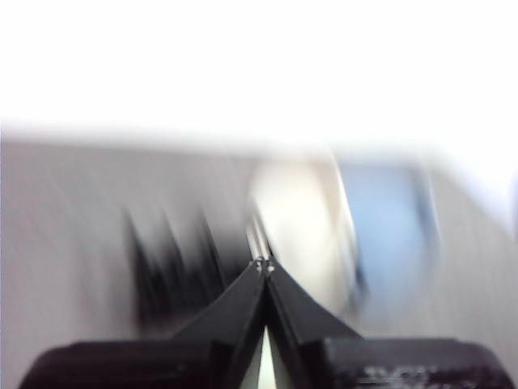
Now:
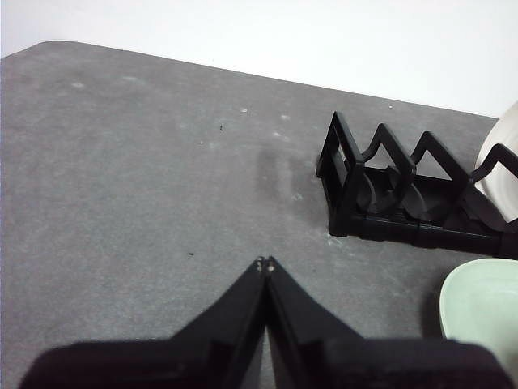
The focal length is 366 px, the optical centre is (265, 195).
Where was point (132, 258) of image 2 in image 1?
out of view
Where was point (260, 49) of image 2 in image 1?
[75, 114]
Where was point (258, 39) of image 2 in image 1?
[71, 106]
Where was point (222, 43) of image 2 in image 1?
[34, 112]
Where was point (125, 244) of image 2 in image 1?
out of view
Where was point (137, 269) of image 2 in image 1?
out of view
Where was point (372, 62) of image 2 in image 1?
[186, 115]
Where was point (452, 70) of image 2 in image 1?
[253, 116]
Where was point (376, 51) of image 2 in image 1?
[187, 107]
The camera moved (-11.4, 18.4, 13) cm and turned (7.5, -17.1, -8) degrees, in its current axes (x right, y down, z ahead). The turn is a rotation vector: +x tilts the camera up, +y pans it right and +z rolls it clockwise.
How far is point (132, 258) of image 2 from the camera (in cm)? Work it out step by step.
Same point in image 1: out of view, so can't triangulate
Estimated depth ~ 27.6 cm
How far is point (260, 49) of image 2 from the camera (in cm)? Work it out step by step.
Same point in image 1: (75, 114)
Lens distortion: small
Corrected for the turn = (75, 114) rotated by (-7.5, 17.1, 8) degrees = (209, 153)
Shift in y = 153 - 49 = 104 px
Pixels from centre = 153 - 195 = -42 px
Depth = (focal length * move down - pixels from centre * move ahead) / shift = (366 * 18.4 - (-42) * 13) / 104 = (6734.4 - (-546)) / 104 = 7280.4 / 104 = 70.0 cm
